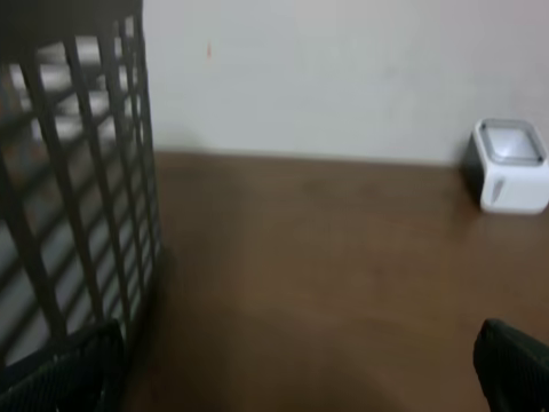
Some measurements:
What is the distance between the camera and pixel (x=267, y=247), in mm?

Close to 430 mm.

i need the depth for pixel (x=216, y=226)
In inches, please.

About 18.4 in from the camera.

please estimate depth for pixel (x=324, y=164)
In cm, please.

Estimated at 60.8 cm.

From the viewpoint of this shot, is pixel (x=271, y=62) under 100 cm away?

Yes

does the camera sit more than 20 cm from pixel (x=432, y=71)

Yes

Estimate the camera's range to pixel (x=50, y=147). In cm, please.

Close to 15.9 cm.

